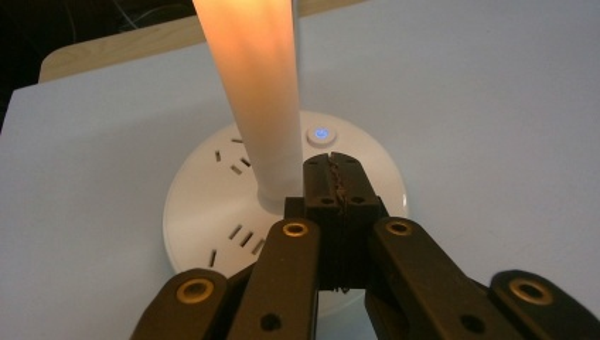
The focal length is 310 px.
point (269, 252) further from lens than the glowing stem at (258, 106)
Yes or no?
No.
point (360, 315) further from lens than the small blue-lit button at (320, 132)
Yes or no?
No.
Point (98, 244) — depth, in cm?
16.8 cm.
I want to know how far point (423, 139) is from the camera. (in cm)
19.9 cm.
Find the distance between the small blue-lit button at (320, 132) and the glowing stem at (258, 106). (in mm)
78 mm.
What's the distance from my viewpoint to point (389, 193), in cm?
14.3 cm.
